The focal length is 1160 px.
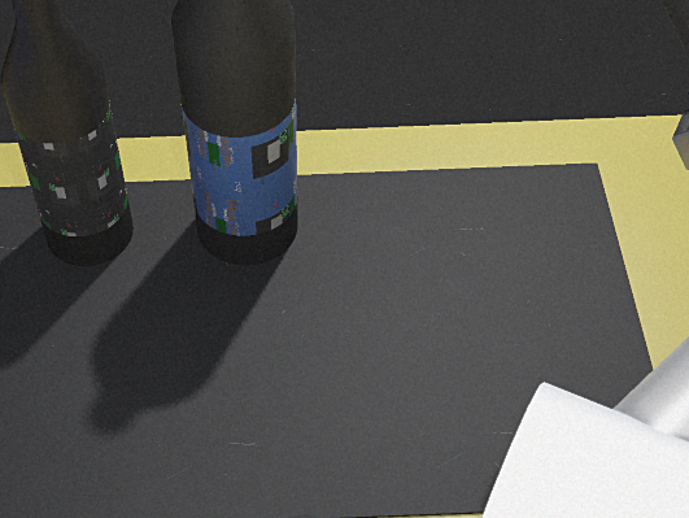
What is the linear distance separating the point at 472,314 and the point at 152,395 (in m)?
0.27

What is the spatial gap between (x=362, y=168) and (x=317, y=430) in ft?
0.91

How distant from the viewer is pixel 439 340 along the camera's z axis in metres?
0.94

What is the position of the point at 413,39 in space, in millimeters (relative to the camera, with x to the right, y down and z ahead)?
(126, -405, 2160)

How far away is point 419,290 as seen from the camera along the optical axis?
970mm

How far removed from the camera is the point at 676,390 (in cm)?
34.1

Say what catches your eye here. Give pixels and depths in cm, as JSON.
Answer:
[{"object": "bottle", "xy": [61, 116], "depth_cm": 84.0}]

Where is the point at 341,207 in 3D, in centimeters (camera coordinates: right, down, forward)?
(-0.2, -4.6, 102.4)

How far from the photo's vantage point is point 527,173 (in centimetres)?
105.3

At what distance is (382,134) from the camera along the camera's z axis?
1083 mm

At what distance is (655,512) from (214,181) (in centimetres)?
64.3

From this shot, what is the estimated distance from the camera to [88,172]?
894 millimetres

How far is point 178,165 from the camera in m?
1.05

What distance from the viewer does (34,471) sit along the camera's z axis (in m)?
0.86
